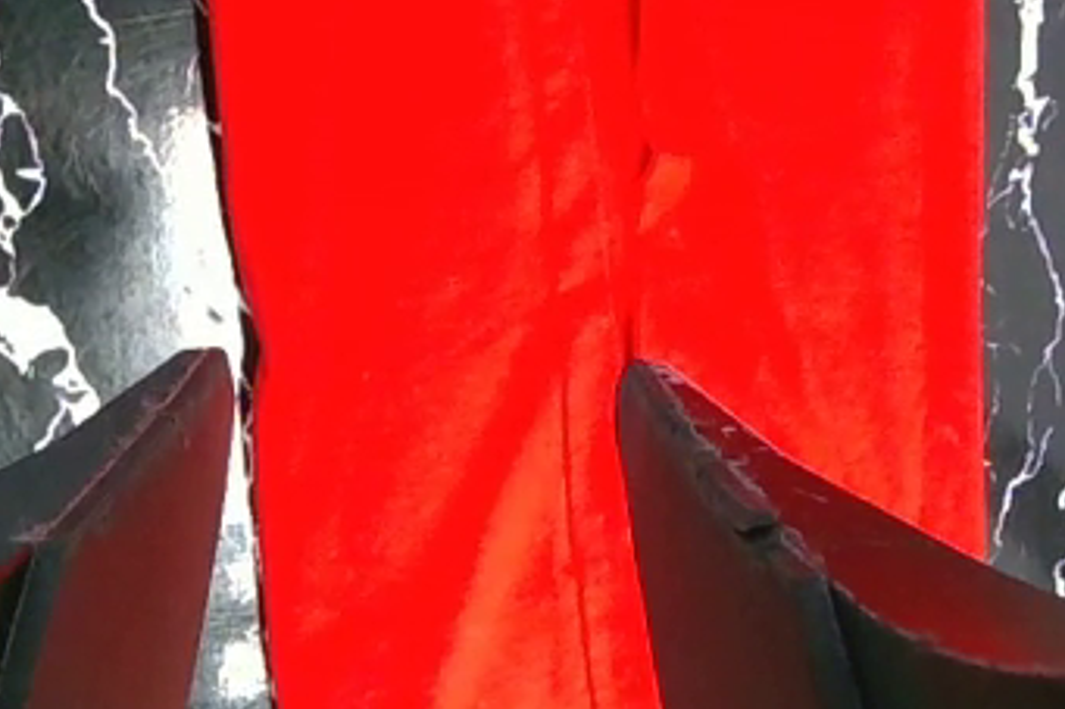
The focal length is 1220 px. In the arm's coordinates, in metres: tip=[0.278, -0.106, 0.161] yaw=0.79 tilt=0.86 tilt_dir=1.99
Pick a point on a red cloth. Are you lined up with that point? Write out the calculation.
Red cloth: at (598, 60)
Where the gripper would land, going straight down: (176, 254)
Gap right in the image ~ 0.108 m
Gap up in the image ~ 0.048 m
Image right, in the arm's axes = (cos(yaw), sin(yaw)) = (cos(0.79), sin(0.79)) = (0.704, 0.710)
Image up, in the arm's axes = (-sin(yaw), cos(yaw)) = (-0.710, 0.704)
Move = gap right * image right + gap up * image up = 0.108 * (0.704, 0.710) + 0.048 * (-0.710, 0.704) = (0.042, 0.110) m
New position = tip + move = (0.278, -0.106) + (0.042, 0.110) = (0.320, 0.004) m
Length of the move = sqrt(0.042**2 + 0.110**2) = 0.118 m
Lined up (within 0.02 m)? 0.118 >= 0.02, so no
